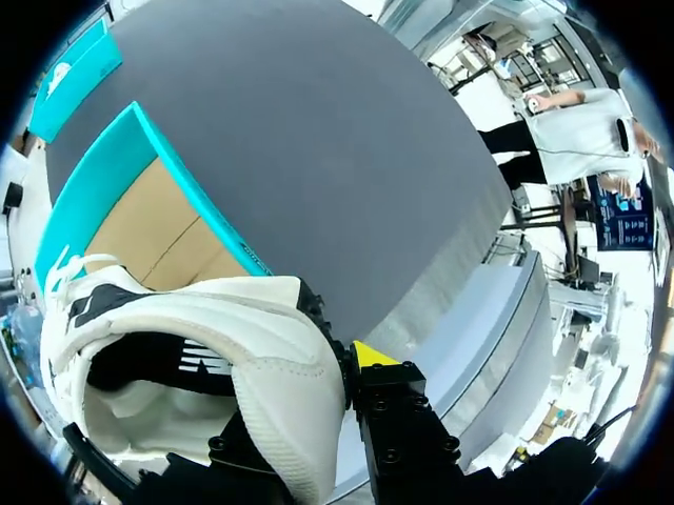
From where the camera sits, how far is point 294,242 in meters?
0.33

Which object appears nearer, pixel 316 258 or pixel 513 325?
pixel 316 258

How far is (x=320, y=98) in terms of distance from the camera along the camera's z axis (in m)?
0.34

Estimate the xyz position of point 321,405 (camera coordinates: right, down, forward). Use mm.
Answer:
(-5, 53, 67)

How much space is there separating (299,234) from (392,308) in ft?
0.69

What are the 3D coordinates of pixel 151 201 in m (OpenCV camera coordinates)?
(-0.293, -0.090, 0.255)

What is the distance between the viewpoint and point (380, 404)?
6.9cm

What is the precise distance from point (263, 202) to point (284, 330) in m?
0.28

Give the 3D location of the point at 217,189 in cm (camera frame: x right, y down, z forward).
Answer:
(-18.0, -10.4, 29.5)

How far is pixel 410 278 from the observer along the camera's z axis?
0.40 metres

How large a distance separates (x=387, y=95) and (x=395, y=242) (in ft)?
1.07

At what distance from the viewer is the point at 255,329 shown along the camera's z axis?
0.241ft

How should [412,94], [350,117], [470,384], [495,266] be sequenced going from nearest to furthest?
[350,117], [412,94], [470,384], [495,266]

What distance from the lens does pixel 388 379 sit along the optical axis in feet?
0.26

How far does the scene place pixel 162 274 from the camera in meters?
0.27

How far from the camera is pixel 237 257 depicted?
182 millimetres

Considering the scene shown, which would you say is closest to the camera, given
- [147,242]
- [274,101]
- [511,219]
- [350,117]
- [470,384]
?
[147,242]

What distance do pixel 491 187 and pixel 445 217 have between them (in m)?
0.24

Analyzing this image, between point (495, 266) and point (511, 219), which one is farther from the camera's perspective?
point (511, 219)

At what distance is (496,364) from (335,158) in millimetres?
782

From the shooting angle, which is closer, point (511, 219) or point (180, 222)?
point (180, 222)

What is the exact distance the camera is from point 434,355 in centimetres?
68.2

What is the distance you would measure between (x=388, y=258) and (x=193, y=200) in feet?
1.03
